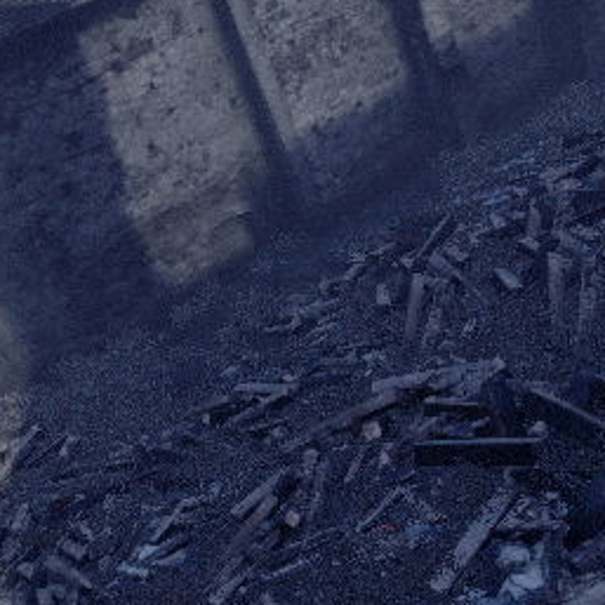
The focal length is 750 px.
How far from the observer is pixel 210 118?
760 inches

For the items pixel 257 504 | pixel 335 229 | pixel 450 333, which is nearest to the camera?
pixel 257 504

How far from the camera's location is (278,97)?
1943 cm

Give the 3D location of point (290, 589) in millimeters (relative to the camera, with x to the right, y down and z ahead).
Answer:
(-109, 2754, 6901)

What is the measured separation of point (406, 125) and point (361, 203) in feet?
7.53

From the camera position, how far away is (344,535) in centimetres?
776

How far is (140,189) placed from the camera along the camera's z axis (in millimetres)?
18400

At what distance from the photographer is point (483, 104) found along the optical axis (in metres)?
22.6

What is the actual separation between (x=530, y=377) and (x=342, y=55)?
1317cm

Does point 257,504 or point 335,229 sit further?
point 335,229

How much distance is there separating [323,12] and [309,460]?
13820 mm

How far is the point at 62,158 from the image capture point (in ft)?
57.1

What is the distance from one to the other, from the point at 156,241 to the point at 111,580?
11.2 meters

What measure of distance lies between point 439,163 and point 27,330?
11.8 meters

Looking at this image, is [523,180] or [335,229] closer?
[523,180]

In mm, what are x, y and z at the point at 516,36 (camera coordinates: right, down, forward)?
(5453, -6745, 22960)

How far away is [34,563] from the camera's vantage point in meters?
9.42

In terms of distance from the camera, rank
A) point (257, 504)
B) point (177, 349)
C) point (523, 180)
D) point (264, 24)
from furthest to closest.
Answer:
point (264, 24) → point (523, 180) → point (177, 349) → point (257, 504)

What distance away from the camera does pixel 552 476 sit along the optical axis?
7.37 metres

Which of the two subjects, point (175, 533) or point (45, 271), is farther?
point (45, 271)

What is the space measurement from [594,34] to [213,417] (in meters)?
16.5

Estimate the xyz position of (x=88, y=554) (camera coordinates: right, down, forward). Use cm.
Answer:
(-279, 327, 915)

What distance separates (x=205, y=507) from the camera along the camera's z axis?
8873 mm
